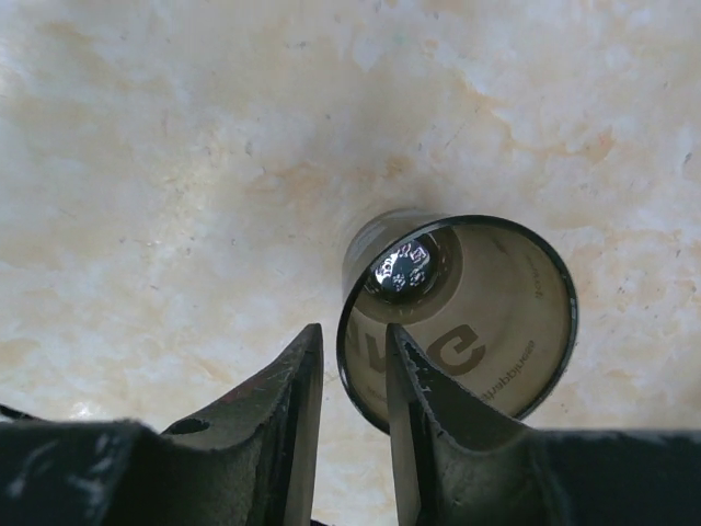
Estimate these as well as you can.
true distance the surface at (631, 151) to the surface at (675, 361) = 5.7 in
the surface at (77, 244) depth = 9.0 in
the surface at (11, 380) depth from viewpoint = 9.6 in
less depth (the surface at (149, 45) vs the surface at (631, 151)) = the surface at (149, 45)
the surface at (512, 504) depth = 1.6 in
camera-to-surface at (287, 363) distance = 4.2 in
